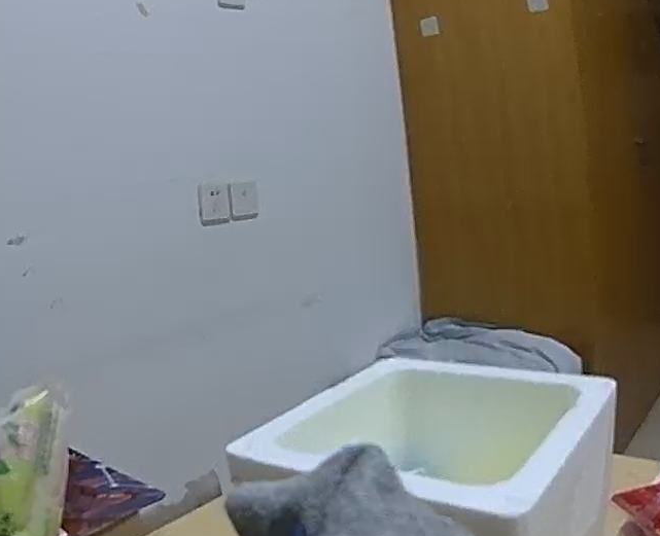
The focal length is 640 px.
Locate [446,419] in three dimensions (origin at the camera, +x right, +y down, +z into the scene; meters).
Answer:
(0.082, 0.105, 0.429)

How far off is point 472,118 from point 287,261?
0.733 m

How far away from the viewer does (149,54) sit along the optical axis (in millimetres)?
1288

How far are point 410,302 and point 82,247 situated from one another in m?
1.138

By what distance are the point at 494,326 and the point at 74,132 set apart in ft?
4.391

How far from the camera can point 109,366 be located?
1214 millimetres

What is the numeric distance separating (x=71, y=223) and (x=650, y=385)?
2.290 meters

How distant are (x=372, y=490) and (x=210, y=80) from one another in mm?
1421

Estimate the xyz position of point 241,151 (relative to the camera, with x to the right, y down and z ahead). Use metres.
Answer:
(-0.209, -0.282, 1.489)

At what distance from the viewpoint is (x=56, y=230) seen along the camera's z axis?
44.52 inches

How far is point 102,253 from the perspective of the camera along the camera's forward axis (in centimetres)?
120.8

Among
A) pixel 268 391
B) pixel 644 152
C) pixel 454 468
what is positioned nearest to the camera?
pixel 454 468

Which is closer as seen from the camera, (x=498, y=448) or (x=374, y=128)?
(x=498, y=448)

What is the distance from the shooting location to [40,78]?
1.097 metres

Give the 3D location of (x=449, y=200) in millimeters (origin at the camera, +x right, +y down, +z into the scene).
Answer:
(370, -217, 1945)

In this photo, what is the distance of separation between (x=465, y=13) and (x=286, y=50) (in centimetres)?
59.1

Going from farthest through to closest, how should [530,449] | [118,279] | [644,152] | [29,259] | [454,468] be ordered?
1. [644,152]
2. [118,279]
3. [29,259]
4. [454,468]
5. [530,449]

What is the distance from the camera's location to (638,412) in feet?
7.433

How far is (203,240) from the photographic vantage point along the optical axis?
1.404 meters

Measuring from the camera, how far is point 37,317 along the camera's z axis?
3.595 feet

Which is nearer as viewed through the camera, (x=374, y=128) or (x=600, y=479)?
(x=600, y=479)

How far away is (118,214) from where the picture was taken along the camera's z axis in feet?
4.060

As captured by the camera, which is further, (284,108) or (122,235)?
(284,108)
